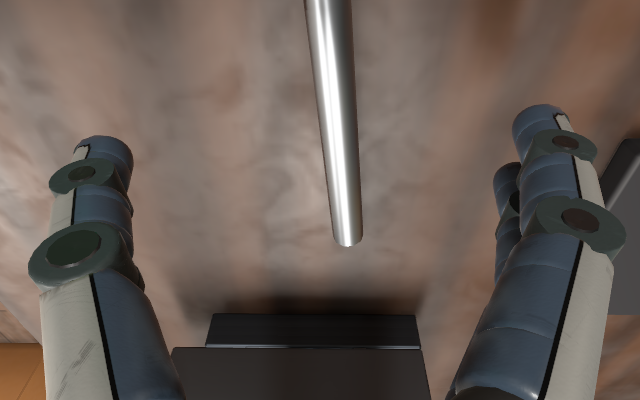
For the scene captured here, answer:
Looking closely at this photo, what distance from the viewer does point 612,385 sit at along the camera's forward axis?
32.9 cm

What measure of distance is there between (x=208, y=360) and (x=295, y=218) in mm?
111

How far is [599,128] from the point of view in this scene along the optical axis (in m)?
0.168

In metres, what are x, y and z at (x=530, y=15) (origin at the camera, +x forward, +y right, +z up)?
(0.139, 0.076, 0.066)

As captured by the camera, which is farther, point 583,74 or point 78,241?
point 583,74

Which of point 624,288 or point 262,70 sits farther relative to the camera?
point 624,288

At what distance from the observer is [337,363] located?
0.780 ft

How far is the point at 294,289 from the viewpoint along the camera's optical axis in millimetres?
248

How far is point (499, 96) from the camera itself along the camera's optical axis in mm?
159

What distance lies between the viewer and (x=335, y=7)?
0.408ft

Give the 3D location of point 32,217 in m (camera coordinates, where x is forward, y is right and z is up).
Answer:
(0.210, -0.156, -0.010)

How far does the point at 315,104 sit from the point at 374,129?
2.9 centimetres

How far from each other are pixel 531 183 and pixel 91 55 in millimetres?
160

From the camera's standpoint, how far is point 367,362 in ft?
0.781

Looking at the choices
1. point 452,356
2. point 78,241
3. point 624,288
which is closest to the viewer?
point 78,241

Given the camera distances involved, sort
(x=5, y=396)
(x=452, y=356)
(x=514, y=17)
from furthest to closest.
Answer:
(x=5, y=396), (x=452, y=356), (x=514, y=17)

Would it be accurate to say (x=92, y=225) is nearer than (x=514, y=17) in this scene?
Yes

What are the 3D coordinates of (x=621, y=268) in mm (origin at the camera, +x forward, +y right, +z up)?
(208, 162, -37)

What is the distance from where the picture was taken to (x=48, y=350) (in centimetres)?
6.4

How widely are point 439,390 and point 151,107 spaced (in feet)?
1.069

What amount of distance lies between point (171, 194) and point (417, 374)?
0.577 feet

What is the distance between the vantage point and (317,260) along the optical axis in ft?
0.752

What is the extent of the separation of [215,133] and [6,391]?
223.0 centimetres
